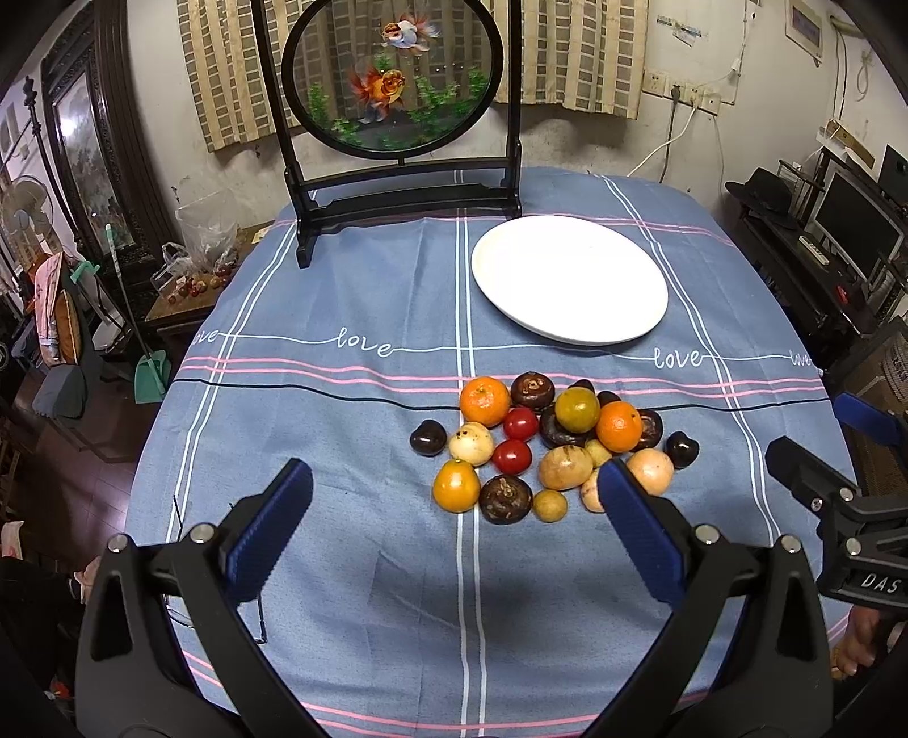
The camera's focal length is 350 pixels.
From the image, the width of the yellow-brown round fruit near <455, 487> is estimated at 4 centimeters.
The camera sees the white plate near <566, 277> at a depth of 44 centimeters.
